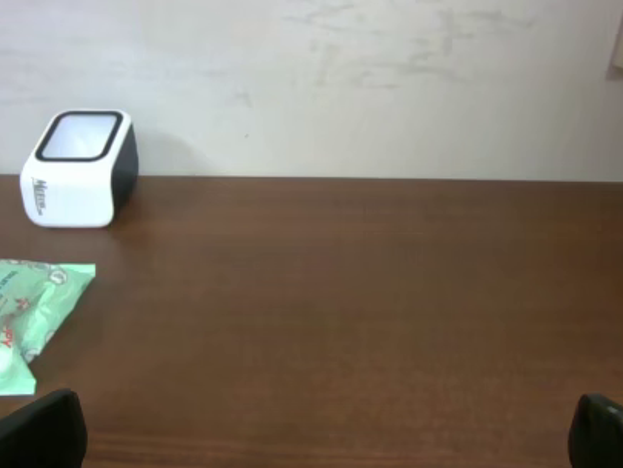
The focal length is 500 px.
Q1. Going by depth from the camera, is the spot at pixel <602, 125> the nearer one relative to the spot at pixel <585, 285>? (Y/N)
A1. N

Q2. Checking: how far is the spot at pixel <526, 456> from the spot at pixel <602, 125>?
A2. 471 mm

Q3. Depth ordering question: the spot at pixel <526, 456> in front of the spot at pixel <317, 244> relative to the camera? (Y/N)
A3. Y

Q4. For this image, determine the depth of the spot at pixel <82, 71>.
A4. 578 mm

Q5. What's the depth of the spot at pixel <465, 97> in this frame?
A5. 584 mm

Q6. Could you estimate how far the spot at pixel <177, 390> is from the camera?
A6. 325 mm

